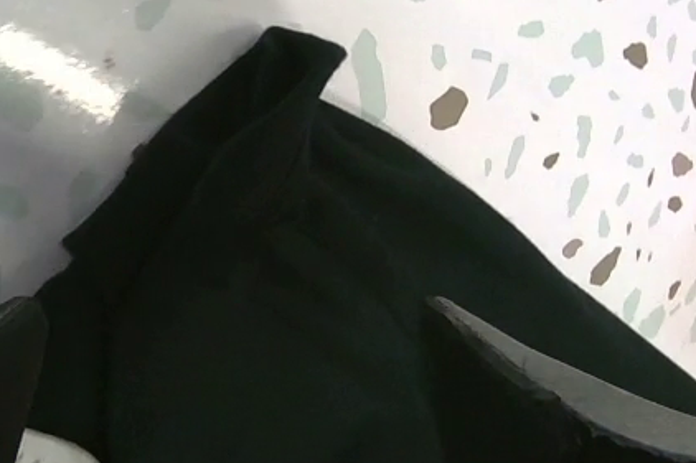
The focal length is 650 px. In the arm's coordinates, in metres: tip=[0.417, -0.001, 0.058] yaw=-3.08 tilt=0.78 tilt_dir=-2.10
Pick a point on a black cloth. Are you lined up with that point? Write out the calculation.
Black cloth: at (241, 361)
Where the gripper would land if lowered straight down: (163, 260)
Gap right in the picture: about 0.026 m
Gap up in the picture: about -0.037 m
Picture right, in the arm's axes = (cos(yaw), sin(yaw)) = (cos(-3.08), sin(-3.08)) = (-0.998, -0.062)
Picture up, in the arm's axes = (-sin(yaw), cos(yaw)) = (0.062, -0.998)
Move = gap right * picture right + gap up * picture up = 0.026 * (-0.998, -0.062) + (-0.037) * (0.062, -0.998) = (-0.028, 0.035) m
New position = tip + move = (0.417, -0.001) + (-0.028, 0.035) = (0.389, 0.034) m
Distance to move = sqrt((-0.028)^2 + 0.035^2) = 0.045 m
Lined up (within 0.02 m)? 0.045 >= 0.02, so no
